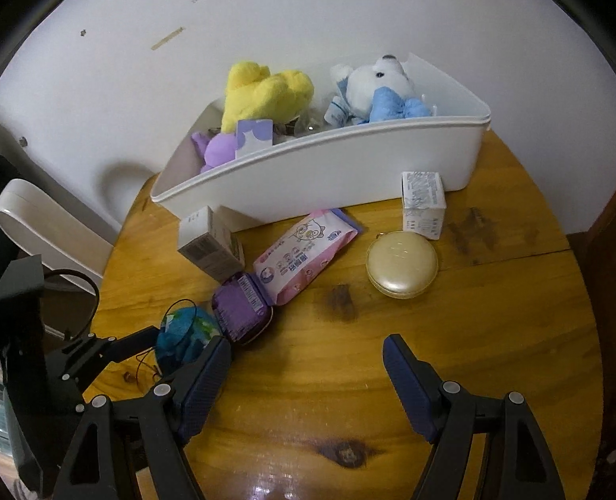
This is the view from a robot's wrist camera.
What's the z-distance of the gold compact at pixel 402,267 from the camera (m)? 0.166 metres
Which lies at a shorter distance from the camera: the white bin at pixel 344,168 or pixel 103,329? the white bin at pixel 344,168
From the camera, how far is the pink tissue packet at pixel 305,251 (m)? 0.194 metres
